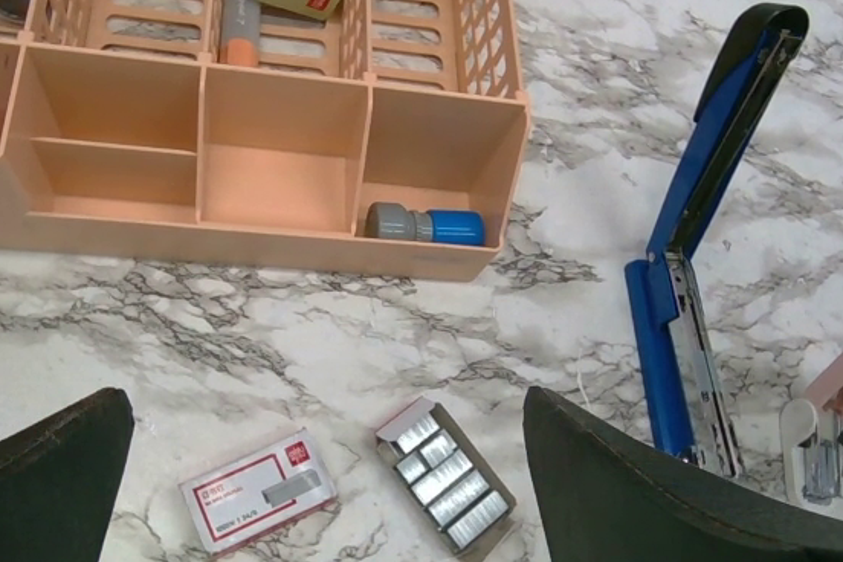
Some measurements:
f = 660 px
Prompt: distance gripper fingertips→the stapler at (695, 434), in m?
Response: Approximately 0.299 m.

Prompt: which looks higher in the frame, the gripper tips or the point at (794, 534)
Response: In the frame, the gripper tips appear higher than the point at (794, 534).

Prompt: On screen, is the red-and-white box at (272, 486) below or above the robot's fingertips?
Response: The red-and-white box at (272, 486) appears below the robot's fingertips in the image.

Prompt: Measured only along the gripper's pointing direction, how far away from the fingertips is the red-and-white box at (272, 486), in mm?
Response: 63 mm more.

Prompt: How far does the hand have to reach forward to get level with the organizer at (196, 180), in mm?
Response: I'd say 197 mm.

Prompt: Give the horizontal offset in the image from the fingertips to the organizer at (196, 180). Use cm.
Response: 7.5 cm to the left to line up with the organizer at (196, 180).

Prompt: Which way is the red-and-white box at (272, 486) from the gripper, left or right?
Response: The red-and-white box at (272, 486)? left.

